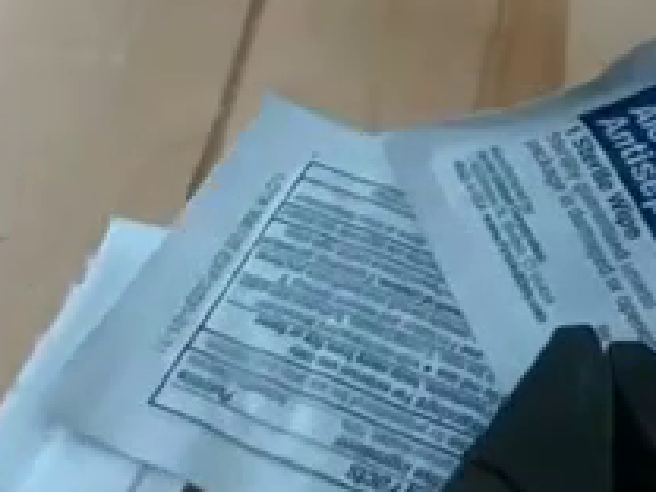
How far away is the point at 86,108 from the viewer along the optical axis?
0.141 m

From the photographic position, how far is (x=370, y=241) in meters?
0.124

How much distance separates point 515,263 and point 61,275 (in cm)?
5.3

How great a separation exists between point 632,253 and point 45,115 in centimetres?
7.8

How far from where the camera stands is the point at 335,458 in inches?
4.27

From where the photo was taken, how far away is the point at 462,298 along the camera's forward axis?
0.387 feet

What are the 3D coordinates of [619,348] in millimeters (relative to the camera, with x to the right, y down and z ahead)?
(29, 10, 100)

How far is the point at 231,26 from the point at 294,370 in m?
0.057

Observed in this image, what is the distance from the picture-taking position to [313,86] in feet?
0.460

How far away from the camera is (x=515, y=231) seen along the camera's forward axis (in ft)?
0.402

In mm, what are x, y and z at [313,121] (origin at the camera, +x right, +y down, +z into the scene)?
(-1, -16, 137)

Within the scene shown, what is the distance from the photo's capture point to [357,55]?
14.3cm

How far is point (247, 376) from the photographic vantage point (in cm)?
11.5

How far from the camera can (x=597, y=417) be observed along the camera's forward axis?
0.083 metres

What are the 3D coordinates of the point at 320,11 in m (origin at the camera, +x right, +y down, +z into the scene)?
(-0.001, -0.034, 0.149)

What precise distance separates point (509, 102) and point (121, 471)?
0.218ft
